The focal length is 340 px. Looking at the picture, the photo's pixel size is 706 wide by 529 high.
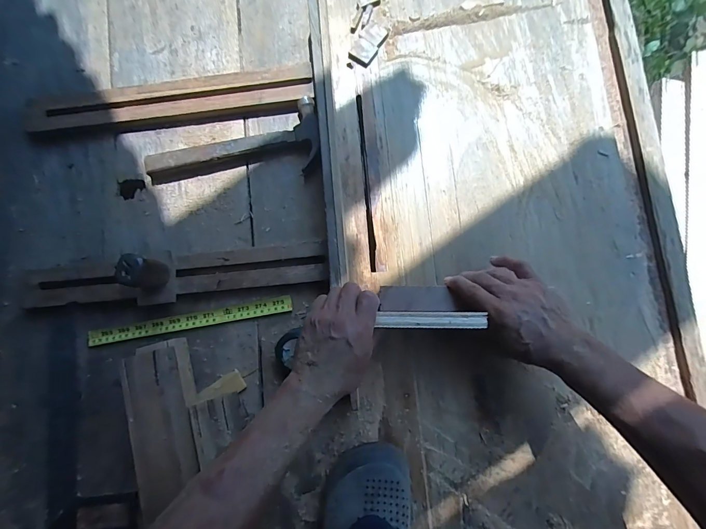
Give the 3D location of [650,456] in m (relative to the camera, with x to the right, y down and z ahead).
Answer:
(0.261, 0.169, 0.303)

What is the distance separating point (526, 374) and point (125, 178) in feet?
2.159

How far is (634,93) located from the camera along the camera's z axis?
1.685ft

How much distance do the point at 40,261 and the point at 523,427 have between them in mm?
745

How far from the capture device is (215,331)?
50.1 cm

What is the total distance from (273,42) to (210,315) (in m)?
0.446

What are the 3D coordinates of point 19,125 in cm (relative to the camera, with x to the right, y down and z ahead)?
(-54.3, -22.7, 56.1)

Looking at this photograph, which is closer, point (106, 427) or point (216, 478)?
point (216, 478)

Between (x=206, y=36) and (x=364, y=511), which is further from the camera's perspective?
(x=206, y=36)

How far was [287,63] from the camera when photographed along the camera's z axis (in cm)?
55.3

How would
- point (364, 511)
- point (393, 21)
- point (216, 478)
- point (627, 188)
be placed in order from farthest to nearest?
1. point (393, 21)
2. point (627, 188)
3. point (364, 511)
4. point (216, 478)

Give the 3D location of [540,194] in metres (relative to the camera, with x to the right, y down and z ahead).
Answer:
(0.269, -0.101, 0.494)

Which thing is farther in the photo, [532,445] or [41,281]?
[41,281]

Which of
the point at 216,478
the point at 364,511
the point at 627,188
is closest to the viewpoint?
the point at 216,478

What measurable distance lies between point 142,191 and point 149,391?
313mm

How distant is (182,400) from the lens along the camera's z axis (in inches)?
16.70

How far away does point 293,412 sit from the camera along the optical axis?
33.5 centimetres

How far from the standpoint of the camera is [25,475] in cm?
50.1

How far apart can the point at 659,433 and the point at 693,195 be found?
678 mm

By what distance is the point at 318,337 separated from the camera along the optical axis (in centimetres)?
36.6

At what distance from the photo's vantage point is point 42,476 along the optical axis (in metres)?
0.494

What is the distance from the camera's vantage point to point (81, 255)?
53.3 cm

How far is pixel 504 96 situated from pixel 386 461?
540 mm
